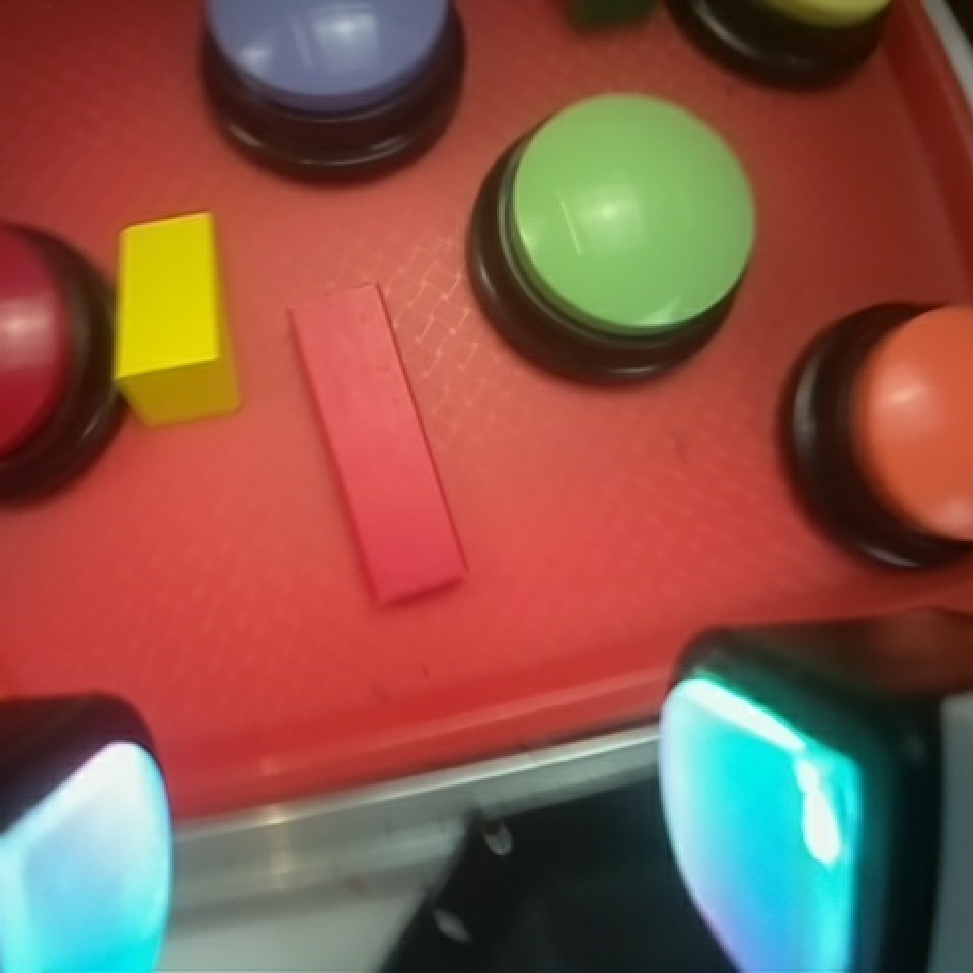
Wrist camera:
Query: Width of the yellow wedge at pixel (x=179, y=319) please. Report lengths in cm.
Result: 3.2 centimetres
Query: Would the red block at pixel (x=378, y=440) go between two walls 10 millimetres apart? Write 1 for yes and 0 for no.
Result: 0
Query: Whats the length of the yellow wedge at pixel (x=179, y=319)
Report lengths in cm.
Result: 6.4 centimetres
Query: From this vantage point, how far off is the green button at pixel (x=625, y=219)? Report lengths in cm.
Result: 18.8 centimetres
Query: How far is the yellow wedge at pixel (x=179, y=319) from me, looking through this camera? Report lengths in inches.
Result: 7.7 inches
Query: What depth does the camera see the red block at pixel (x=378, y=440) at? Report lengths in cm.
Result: 20.1 centimetres
